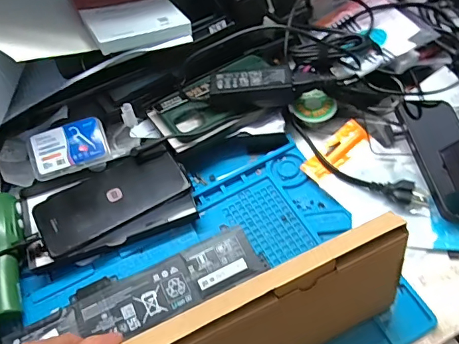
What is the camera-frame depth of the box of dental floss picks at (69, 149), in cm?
47.9
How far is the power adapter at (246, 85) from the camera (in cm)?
49.5
